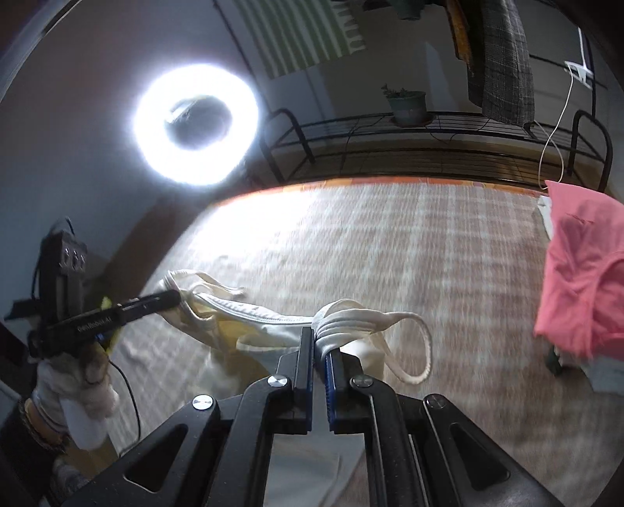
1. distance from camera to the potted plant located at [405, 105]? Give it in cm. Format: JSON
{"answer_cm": 65.4}
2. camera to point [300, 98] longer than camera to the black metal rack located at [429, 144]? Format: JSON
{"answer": true}
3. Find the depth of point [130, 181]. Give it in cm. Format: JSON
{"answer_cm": 186.3}
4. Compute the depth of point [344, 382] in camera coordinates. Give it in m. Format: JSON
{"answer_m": 0.080}
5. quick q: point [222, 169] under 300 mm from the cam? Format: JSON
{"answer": false}
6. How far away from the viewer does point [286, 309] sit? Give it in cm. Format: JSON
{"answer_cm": 27.5}
